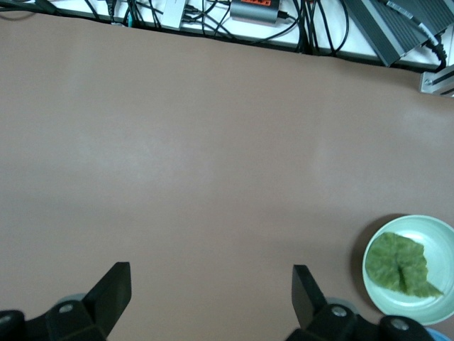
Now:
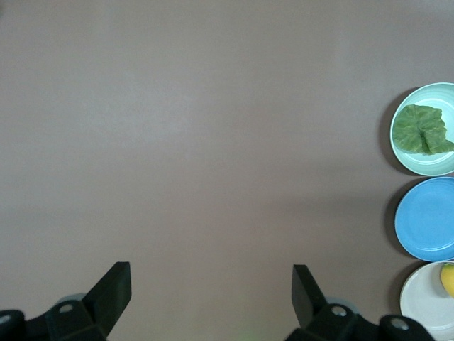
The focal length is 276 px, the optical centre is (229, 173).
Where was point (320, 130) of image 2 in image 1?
[284, 241]
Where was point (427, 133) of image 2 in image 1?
[405, 270]
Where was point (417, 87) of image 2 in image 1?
[398, 214]
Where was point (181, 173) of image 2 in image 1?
[113, 259]
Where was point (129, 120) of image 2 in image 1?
[69, 186]
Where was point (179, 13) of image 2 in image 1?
[151, 85]
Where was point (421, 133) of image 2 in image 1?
[399, 268]
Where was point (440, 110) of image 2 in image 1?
[422, 246]
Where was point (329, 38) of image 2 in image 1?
[307, 142]
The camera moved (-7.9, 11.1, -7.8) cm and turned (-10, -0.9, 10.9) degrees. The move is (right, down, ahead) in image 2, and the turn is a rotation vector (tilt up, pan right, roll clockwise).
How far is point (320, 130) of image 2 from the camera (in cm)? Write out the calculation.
In image 1: (284, 241)
Lens distortion: small
With the camera's turn undone = (284, 241) rotated by (10, 0.9, -10.9) degrees = (294, 180)
Disparity in y = 180 - 130 = 50 px
Pixels from centre = 180 - 173 = 7 px
Depth = (focal length * move down - pixels from centre * move ahead) / disparity = (276 * 11.1 - 7 * (-7.8)) / 50 = (3063.6 - (-54.6)) / 50 = 3118.2 / 50 = 62.4 cm
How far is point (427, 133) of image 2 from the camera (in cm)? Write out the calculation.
In image 1: (405, 270)
Lens distortion: small
With the camera's turn undone = (405, 270) rotated by (10, 0.9, -10.9) degrees = (415, 186)
Disparity in y = 186 - 133 = 53 px
Pixels from centre = 186 - 173 = 13 px
Depth = (focal length * move down - pixels from centre * move ahead) / disparity = (276 * 11.1 - 13 * (-7.8)) / 53 = (3063.6 - (-101.4)) / 53 = 3165 / 53 = 59.7 cm
